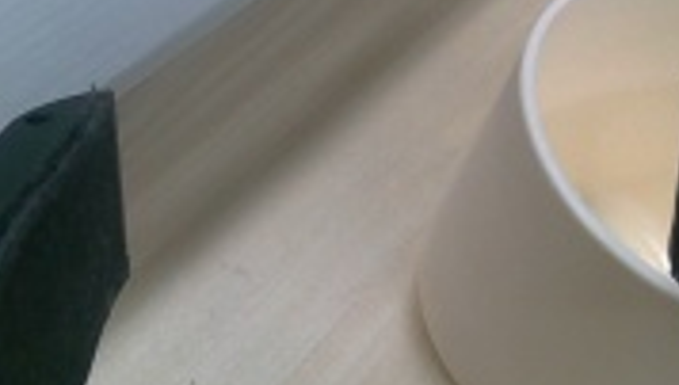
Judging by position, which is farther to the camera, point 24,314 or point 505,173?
point 505,173

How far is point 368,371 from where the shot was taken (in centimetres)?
21.4

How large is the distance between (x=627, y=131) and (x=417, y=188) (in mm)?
60

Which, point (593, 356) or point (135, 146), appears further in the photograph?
point (135, 146)

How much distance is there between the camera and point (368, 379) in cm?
21.3

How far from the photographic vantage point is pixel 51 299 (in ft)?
0.26

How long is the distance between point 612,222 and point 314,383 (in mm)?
99

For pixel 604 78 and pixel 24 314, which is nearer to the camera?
pixel 24 314

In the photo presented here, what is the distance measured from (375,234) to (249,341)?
46 mm

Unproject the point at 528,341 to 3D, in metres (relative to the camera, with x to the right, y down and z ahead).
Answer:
(0.038, 0.030, 0.174)

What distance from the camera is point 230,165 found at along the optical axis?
237 mm

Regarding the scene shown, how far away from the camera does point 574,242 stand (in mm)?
142

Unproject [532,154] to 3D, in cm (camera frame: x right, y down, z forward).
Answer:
(3.3, -0.7, 14.5)

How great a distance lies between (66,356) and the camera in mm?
83

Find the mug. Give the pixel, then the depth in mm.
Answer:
(635, 207), 242 mm

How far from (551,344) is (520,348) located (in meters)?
0.01

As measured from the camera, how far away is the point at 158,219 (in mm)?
226

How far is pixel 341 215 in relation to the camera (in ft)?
0.77
